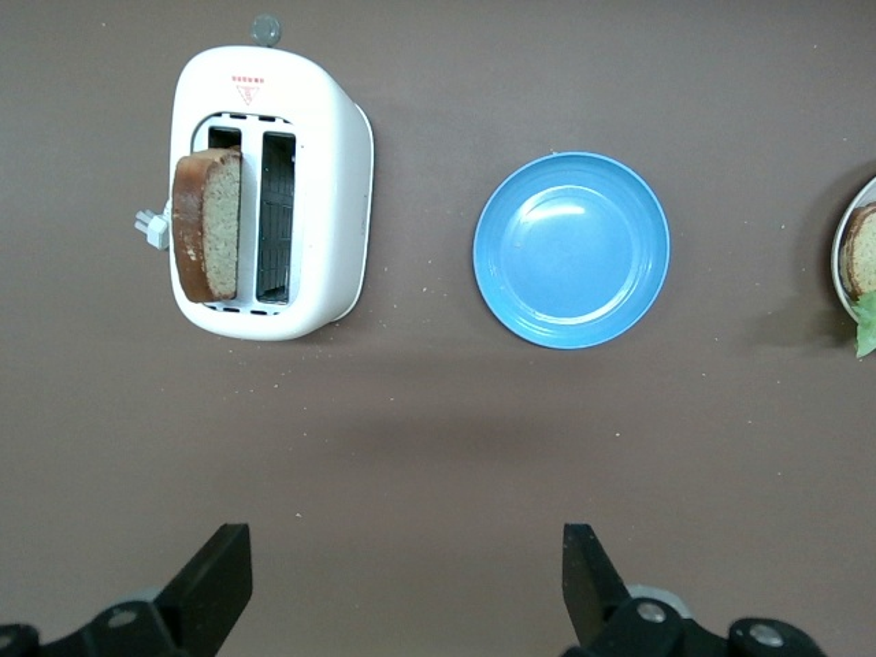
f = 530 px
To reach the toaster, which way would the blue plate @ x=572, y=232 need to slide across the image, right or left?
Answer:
Left.
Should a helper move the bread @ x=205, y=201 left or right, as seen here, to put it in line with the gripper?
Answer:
Right.
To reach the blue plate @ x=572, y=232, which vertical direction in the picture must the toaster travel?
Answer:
Down.
